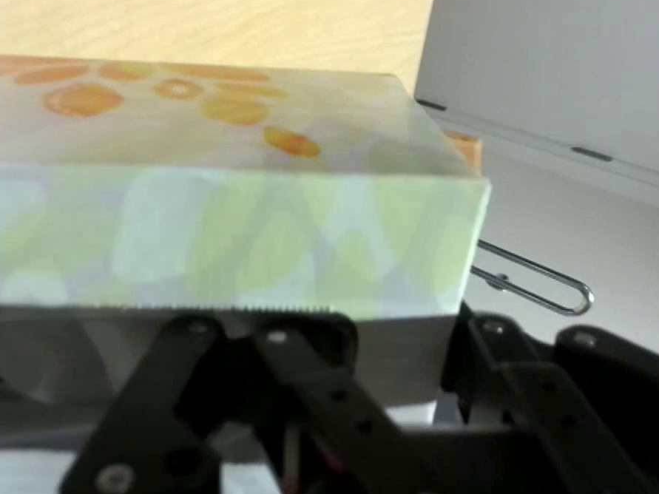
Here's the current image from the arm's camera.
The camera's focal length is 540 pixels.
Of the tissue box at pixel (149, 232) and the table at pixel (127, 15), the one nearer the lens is the tissue box.
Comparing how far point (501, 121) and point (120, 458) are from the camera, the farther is point (501, 121).
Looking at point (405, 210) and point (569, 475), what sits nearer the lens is point (569, 475).
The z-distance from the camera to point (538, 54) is 80.0 inches.
